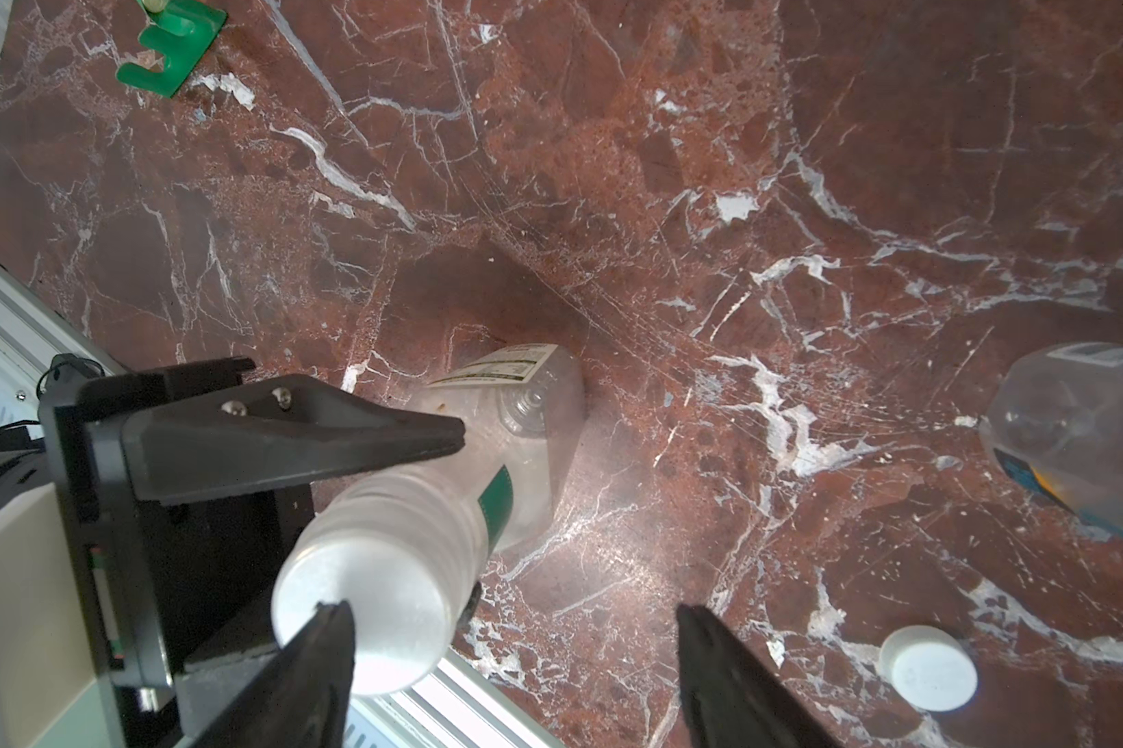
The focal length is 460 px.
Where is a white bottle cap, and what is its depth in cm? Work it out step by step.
Location: (925, 662)
Edges: (901, 695), (956, 640)
Size in the image = √((956 - 901)² + (695 - 640)²) = 78 px
Physical size ≈ 4.1 cm
Depth = focal length · physical size / size in the image = 460 · 4.1 / 78 = 24.2 cm
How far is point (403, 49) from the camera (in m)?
0.290
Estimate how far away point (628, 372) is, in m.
0.282
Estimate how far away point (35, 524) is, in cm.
11.6
